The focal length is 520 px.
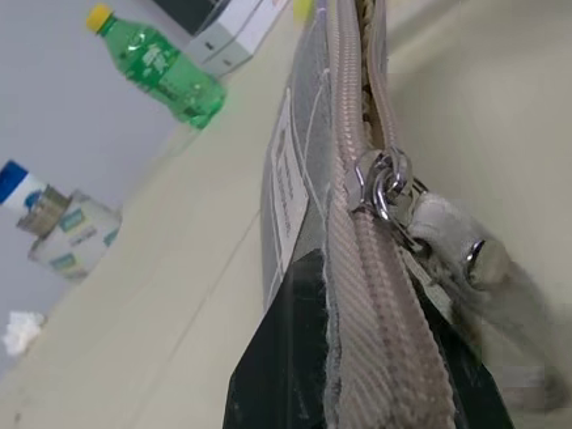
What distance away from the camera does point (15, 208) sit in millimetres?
523

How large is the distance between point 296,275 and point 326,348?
1.3 cm

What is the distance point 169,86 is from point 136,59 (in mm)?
39

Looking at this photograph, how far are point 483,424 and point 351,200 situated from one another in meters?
0.03

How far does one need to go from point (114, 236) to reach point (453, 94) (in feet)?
1.40

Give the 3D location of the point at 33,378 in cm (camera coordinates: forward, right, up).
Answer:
(47.9, -23.7, -15.5)

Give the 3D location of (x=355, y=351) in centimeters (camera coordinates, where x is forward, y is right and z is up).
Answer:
(6.1, 0.8, -1.6)

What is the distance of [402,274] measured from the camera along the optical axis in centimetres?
6.7

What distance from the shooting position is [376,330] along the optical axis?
0.200 ft

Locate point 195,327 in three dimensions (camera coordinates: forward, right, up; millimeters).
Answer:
(285, -50, -63)

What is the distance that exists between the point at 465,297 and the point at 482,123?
0.444ft

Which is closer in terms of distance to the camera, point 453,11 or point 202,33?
point 453,11

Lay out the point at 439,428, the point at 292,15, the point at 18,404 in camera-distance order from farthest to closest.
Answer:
the point at 292,15 > the point at 18,404 > the point at 439,428

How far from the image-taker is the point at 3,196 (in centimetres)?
51.8

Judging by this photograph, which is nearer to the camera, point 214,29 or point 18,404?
point 18,404

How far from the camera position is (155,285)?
0.38 metres

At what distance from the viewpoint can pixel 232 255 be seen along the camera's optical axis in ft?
1.00

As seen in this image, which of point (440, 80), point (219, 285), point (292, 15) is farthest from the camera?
point (292, 15)

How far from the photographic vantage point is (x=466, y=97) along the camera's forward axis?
0.705ft

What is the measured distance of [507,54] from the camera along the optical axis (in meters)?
0.21

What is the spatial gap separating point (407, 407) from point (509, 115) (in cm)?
15.9

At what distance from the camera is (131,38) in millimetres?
499

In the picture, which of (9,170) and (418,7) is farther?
(9,170)
